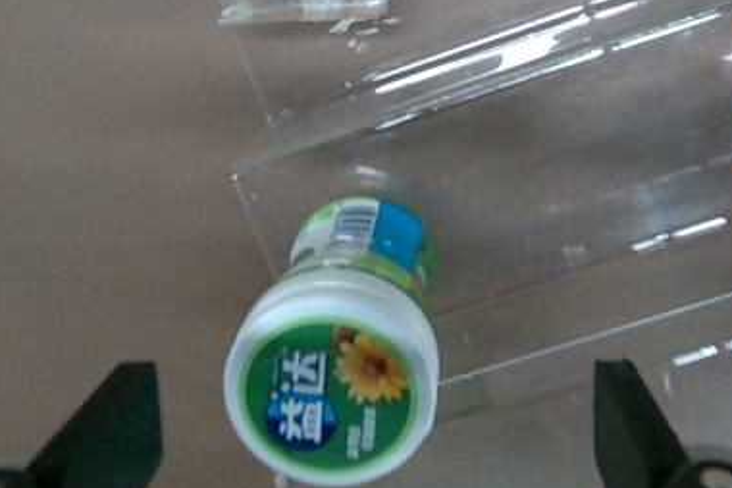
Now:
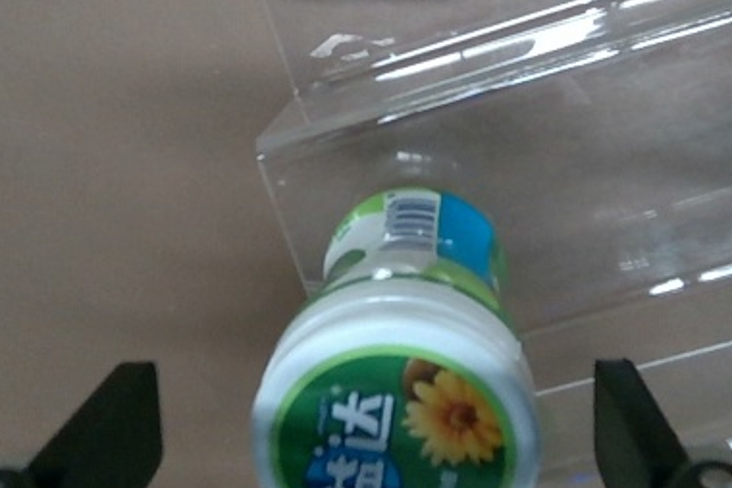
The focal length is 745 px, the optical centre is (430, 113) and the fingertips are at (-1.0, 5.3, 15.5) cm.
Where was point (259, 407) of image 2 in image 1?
[229, 365]
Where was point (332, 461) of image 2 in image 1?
[284, 403]
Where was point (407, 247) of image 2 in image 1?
[345, 246]
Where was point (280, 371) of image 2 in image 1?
[244, 338]
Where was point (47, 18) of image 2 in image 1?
[56, 62]
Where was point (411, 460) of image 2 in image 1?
[341, 399]
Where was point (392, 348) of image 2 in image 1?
[323, 318]
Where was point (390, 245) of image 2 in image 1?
[333, 244]
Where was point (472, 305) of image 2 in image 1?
[387, 287]
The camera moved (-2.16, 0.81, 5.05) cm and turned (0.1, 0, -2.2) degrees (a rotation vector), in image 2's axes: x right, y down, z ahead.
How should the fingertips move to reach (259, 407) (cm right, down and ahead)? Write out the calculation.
In image 1: (229, 365)
Lens distortion: small
With the camera's turn undone = (229, 365) rotated by (-0.1, 0, 2.2) degrees = (219, 359)
Parallax in y = 359 - 407 = -48 px
Pixels from centre = 359 - 113 = 246 px
Depth = (focal length * move down - pixels from centre * move ahead) / parallax = (745 * 0.81 - 246 * 5.05) / (-48) = (603.45 - 1242.3) / (-48) = -638.85 / (-48) = 13.3 cm
Right of the camera = (x - centre x) * depth / focal length = (259 - 430) * 13.3 / 745 = -3.1 cm
Down from the camera = (y - centre y) * depth / focal length = (407 - 113) * 13.3 / 745 = 5.2 cm
From the fingertips = (right, down, depth) - fingertips = (-3.1, 5.2, 13.3) - (-1.0, 5.3, 15.5) = (-2.1, -0.1, -2.2) cm
Is that point where the fingertips would close? maybe
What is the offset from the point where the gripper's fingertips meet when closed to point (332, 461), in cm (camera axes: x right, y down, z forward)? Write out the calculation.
In image 1: (284, 403)
Lens distortion: small
With the camera's turn undone = (284, 403) rotated by (-0.1, 0, 2.2) degrees = (273, 399)
Parallax in y = 399 - 461 = -62 px
Pixels from centre = 399 - 113 = 286 px
Depth = (focal length * move down - pixels from centre * move ahead) / parallax = (745 * 0.81 - 286 * 5.05) / (-62) = (603.45 - 1444.3) / (-62) = -840.85 / (-62) = 13.6 cm
Right of the camera = (x - centre x) * depth / focal length = (332 - 430) * 13.6 / 745 = -1.8 cm
Down from the camera = (y - centre y) * depth / focal length = (461 - 113) * 13.6 / 745 = 6.4 cm
From the fingertips = (right, down, depth) - fingertips = (-1.8, 6.4, 13.6) - (-1.0, 5.3, 15.5) = (-0.8, 1.1, -1.9) cm
Is that point where the fingertips would close? yes
